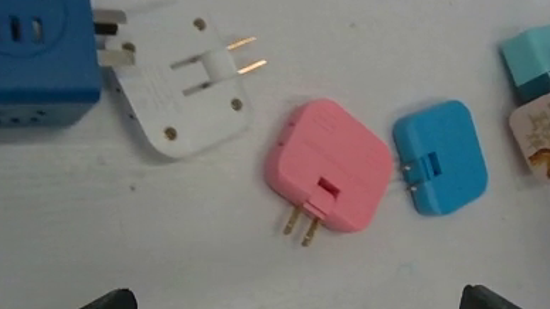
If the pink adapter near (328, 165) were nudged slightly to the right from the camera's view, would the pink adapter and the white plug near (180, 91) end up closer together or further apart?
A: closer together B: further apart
B: further apart

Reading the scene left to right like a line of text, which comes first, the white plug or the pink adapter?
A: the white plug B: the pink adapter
A: the white plug

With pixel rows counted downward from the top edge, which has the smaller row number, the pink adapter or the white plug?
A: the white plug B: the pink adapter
A: the white plug

